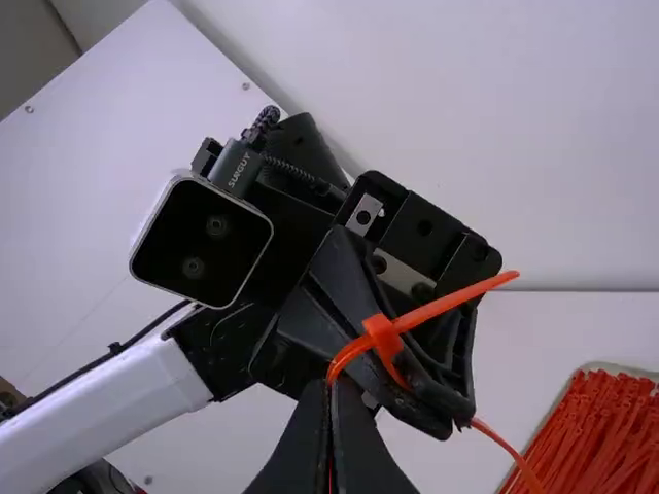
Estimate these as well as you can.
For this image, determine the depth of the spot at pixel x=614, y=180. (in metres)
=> 0.499 m
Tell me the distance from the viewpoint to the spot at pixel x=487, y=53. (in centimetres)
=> 49.2 cm
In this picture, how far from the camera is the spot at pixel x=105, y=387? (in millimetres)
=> 261 mm
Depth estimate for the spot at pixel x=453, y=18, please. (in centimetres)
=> 48.9 cm
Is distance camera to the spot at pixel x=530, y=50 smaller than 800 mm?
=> Yes
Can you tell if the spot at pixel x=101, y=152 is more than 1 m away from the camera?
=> No
